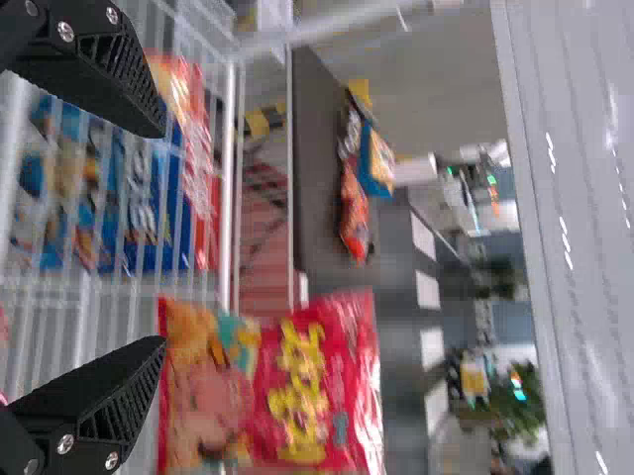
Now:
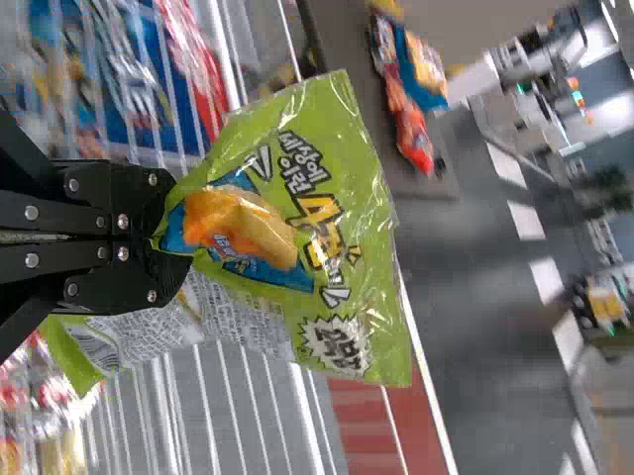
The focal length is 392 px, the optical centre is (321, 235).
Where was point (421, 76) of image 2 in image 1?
[375, 173]
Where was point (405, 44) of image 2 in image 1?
[369, 142]
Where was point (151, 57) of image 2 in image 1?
[167, 185]
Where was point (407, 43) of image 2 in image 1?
[370, 142]
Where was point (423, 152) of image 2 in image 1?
[359, 242]
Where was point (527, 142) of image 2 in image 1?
[445, 221]
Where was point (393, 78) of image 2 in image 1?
[351, 169]
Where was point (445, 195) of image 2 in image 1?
[368, 279]
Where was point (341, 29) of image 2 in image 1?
[318, 114]
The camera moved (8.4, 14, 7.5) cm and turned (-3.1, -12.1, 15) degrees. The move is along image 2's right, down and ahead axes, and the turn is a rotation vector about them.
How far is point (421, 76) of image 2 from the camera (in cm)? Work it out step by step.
Same point in image 1: (375, 173)
Lens distortion: small
Without the rotation = (375, 173) rotated by (3.1, 12.1, -15) degrees = (441, 124)
Shift in y = 124 - 76 = 48 px
Pixels from centre = 124 - 235 = -111 px
Depth = (focal length * move down - pixels from centre * move ahead) / shift = (392 * 14 - (-111) * 7.5) / 48 = (5488 - (-832.5)) / 48 = 6320.5 / 48 = 131.7 cm
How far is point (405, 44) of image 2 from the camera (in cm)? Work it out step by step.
Same point in image 1: (369, 142)
Lens distortion: small
Without the rotation = (369, 142) rotated by (3.1, 12.1, -15) degrees = (426, 94)
Shift in y = 94 - 44 = 50 px
Pixels from centre = 94 - 235 = -141 px
Depth = (focal length * move down - pixels from centre * move ahead) / shift = (392 * 14 - (-141) * 7.5) / 50 = (5488 - (-1057.5)) / 50 = 6545.5 / 50 = 130.9 cm
